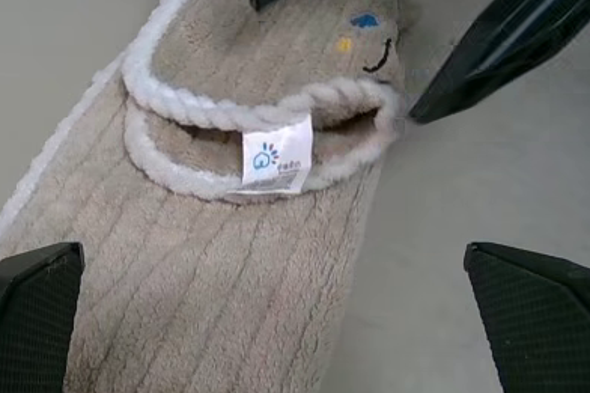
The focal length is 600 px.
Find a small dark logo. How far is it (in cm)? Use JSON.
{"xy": [381, 62], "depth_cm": 23.4}
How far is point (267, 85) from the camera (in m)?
0.228
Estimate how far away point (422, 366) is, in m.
0.172
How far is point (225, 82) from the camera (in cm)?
23.0
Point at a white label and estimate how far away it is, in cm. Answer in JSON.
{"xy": [279, 160], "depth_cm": 19.6}
